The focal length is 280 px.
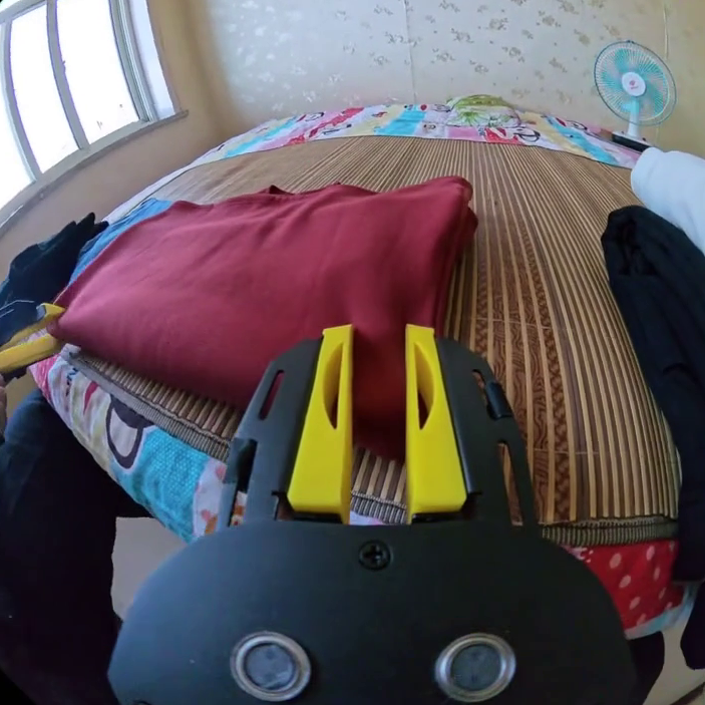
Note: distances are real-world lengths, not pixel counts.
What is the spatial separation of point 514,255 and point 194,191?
0.839 metres

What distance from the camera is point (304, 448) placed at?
74 millimetres

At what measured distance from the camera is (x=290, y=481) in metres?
0.066

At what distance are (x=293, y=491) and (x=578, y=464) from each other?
0.164 metres

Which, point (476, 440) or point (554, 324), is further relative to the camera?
point (554, 324)

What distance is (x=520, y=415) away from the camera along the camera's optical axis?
6.10 inches

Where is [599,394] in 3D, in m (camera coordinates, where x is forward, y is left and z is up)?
(0.150, -0.173, -0.033)

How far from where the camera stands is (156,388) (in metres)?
0.215

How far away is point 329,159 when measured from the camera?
1.940 feet

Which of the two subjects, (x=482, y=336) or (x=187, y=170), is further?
(x=187, y=170)

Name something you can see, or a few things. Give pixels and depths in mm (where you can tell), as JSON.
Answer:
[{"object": "mat", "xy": [545, 289], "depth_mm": 221}, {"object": "shirt", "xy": [284, 279]}]

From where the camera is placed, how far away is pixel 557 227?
0.949ft

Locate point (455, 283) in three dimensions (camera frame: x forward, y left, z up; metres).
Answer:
(0.241, -0.095, 0.063)

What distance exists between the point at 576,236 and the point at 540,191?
160mm

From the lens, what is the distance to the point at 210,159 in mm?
983

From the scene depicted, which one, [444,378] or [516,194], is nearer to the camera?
[444,378]

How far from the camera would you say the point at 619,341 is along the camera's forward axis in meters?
0.172

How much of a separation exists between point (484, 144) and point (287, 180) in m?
0.543
